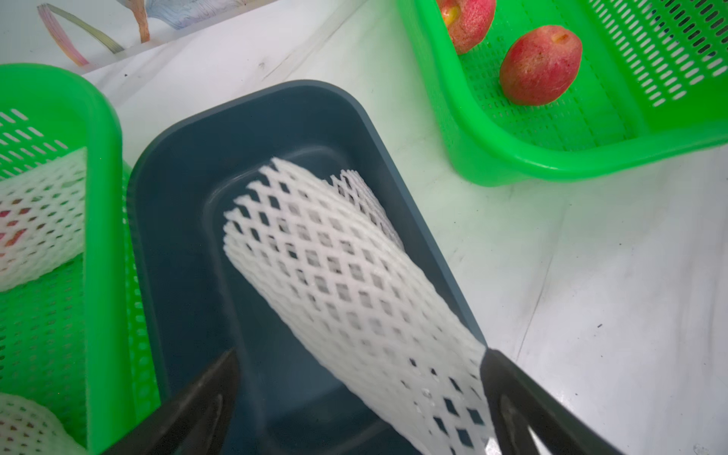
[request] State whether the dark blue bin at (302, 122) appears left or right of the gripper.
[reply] left
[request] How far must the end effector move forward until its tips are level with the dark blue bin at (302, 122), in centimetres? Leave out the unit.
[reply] 15.4
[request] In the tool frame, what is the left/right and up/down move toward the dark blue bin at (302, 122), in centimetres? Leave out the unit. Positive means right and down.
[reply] (-4.7, -6.2)
